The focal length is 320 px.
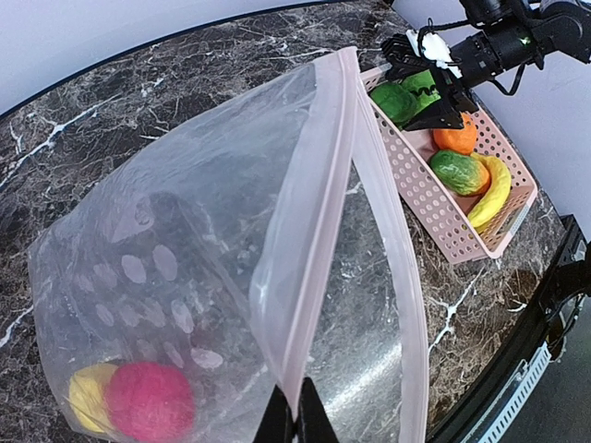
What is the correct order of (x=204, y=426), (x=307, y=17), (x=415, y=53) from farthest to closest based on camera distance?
(x=307, y=17)
(x=415, y=53)
(x=204, y=426)

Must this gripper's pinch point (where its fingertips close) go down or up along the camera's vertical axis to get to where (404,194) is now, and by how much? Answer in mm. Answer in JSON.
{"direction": "up", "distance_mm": 93}

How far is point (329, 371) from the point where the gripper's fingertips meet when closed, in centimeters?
26.1

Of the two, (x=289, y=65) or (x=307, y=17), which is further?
(x=307, y=17)

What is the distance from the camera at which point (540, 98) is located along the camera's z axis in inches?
19.73

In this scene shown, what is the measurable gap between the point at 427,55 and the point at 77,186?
42.8 cm

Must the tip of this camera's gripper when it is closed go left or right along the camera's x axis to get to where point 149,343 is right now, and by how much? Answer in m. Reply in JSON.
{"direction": "left", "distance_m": 0.141}

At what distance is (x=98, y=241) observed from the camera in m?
0.310

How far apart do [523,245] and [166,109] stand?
62.5cm

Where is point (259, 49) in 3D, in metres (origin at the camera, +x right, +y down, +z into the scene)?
(-0.046, -0.285, 0.467)

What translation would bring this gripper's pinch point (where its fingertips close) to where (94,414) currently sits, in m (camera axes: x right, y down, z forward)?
(-0.190, 0.133, 0.136)

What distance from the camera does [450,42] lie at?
0.608 m

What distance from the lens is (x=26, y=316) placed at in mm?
268

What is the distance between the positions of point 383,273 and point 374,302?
0.129 ft

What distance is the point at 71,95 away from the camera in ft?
1.205

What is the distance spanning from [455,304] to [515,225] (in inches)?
5.46

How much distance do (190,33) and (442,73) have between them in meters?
0.398

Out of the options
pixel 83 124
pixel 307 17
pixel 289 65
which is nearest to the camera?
pixel 83 124

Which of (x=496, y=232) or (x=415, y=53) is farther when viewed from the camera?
(x=496, y=232)

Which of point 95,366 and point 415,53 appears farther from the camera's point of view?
point 415,53

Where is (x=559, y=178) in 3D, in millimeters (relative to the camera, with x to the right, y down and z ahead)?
(636, -104, 548)

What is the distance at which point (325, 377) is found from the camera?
0.322m

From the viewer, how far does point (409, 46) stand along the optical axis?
0.911 ft

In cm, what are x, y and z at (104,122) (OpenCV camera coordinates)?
(-24.8, -13.6, 36.6)

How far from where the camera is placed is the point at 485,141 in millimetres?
448

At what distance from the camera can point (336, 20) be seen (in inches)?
21.40

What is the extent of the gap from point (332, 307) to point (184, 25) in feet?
1.684
